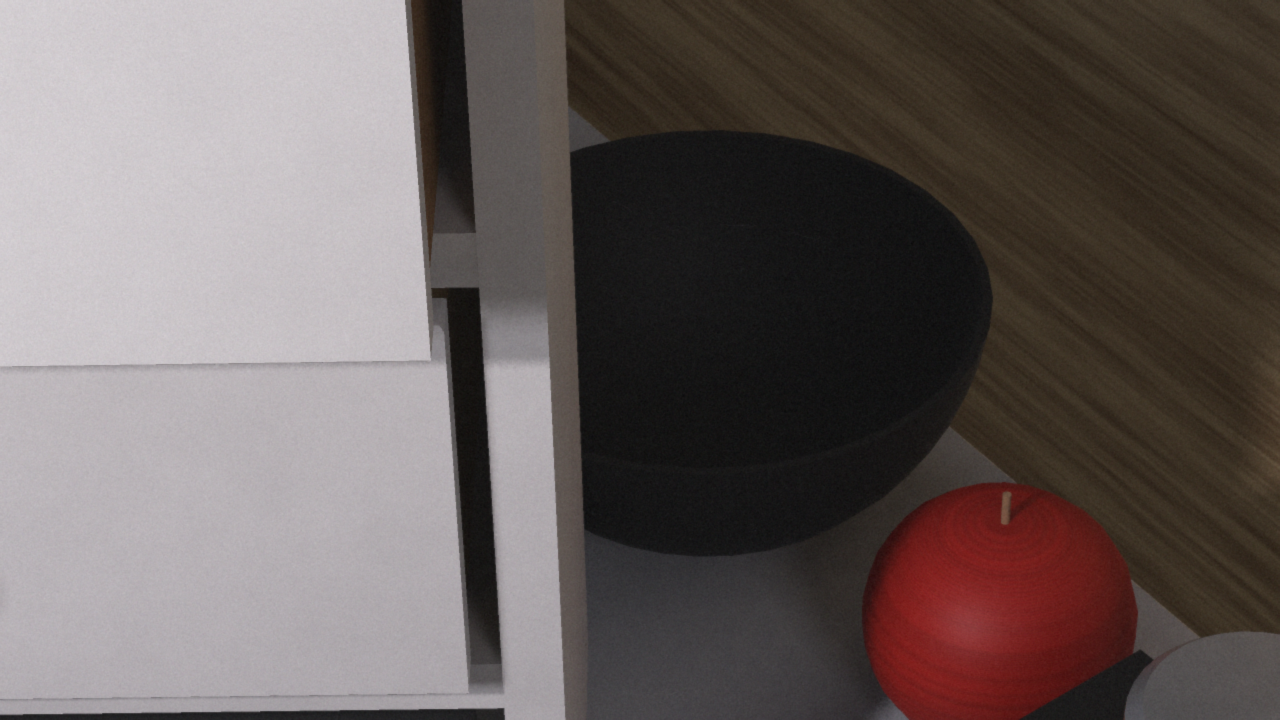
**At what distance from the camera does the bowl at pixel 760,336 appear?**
111.4 cm

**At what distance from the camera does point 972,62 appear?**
128.3 cm

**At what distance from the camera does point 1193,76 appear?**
116.8 cm

